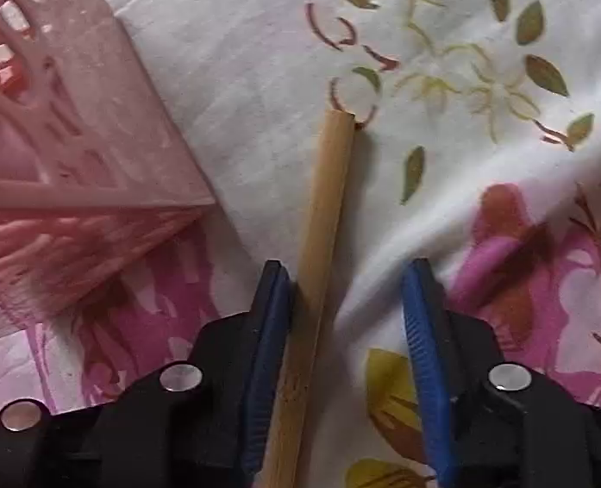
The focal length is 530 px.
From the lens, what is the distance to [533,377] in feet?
0.266

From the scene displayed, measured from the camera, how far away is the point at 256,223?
133mm

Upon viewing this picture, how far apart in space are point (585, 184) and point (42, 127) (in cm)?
11.6

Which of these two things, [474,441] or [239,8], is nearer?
[474,441]

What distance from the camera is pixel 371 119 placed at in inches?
4.98

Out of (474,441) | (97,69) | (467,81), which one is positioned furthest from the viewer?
(467,81)

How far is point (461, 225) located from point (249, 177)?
53 mm

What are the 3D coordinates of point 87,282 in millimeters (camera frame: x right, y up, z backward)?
(-53, -11, -126)

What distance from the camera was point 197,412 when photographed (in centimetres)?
8.3

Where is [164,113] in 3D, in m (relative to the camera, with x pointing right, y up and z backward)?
(-0.035, 0.032, -0.130)

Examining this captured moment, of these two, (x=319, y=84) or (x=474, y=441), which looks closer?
(x=474, y=441)

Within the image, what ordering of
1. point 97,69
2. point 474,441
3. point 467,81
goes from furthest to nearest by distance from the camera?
point 467,81
point 97,69
point 474,441

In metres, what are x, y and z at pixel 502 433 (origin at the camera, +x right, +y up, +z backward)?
(0.031, -0.031, -0.077)

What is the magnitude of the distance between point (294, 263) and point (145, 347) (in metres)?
0.048

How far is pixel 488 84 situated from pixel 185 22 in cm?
8.1

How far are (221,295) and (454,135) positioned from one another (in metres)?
0.071

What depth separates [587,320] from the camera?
0.401ft

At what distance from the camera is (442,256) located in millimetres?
123

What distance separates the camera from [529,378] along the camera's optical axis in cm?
8.0

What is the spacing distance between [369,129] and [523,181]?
3.9cm

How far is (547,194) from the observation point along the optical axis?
113 mm

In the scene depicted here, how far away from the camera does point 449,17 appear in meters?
0.120

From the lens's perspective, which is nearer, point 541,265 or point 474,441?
point 474,441
